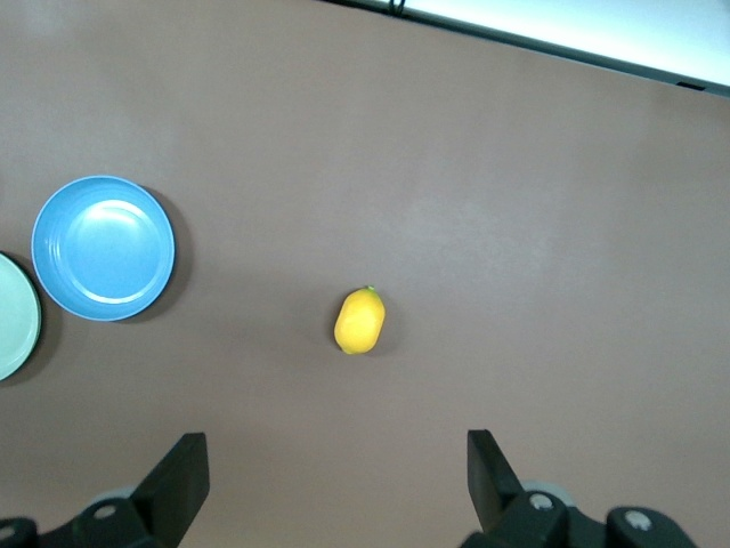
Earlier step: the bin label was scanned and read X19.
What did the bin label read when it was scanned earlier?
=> The bin label read X19.
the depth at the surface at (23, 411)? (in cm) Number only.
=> 63.7
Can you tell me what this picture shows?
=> It looks down on a plain greyish-brown surface with a yellow lemon-like fruit, a blue plate and part of a pale green plate, with dark gripper fingers at the bottom edge.
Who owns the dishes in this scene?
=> I can't tell who owns them from a photo.
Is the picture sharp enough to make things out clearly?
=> Yes, the objects look reasonably sharp and are easy to make out.
